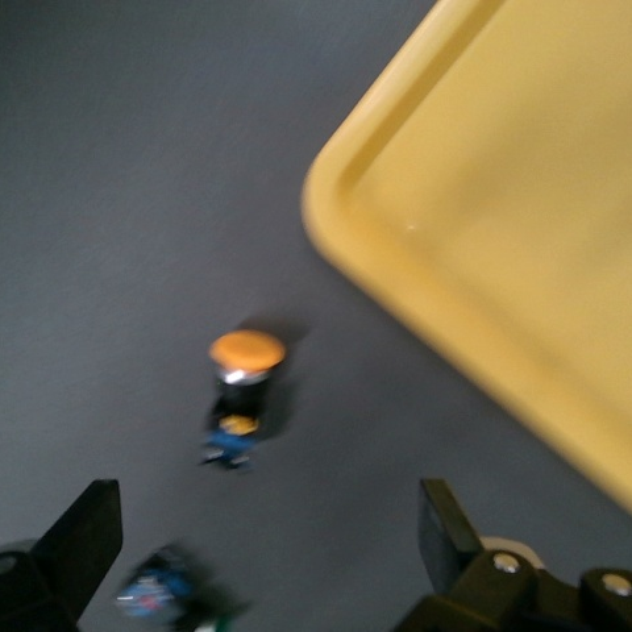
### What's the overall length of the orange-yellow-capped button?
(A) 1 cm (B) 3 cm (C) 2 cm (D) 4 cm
(D)

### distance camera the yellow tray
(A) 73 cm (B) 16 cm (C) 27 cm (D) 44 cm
(C)

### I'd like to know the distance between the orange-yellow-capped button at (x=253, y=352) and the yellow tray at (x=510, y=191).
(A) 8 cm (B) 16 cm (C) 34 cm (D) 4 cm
(B)

